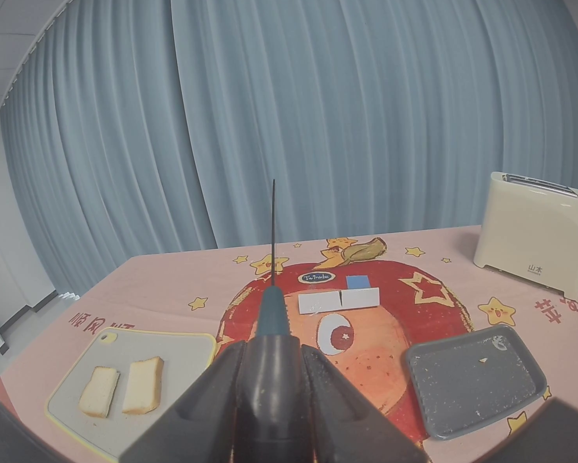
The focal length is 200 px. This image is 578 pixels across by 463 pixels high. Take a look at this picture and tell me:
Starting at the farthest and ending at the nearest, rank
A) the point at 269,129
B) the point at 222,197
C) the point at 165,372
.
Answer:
the point at 222,197
the point at 269,129
the point at 165,372

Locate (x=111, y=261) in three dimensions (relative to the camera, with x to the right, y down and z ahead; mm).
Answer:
(-1485, 234, 1342)

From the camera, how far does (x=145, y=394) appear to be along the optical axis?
157 mm

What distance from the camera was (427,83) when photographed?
70.7 cm

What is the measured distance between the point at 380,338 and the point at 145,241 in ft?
4.89

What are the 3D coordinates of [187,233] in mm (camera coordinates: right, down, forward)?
(-598, 7, 1122)

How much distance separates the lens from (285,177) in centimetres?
94.4

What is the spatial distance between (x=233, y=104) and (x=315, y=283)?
2.878 feet

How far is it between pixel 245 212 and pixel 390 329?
88.9cm

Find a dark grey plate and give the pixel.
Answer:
(475,380)

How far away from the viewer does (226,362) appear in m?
0.07

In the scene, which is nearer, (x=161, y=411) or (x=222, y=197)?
(x=161, y=411)

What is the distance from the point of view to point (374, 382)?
0.17 meters

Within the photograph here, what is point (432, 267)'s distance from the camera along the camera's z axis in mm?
331

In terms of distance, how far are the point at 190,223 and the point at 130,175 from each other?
520 mm

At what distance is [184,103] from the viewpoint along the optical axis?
0.80m

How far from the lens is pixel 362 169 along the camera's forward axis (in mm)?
894

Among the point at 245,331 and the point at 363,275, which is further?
the point at 363,275
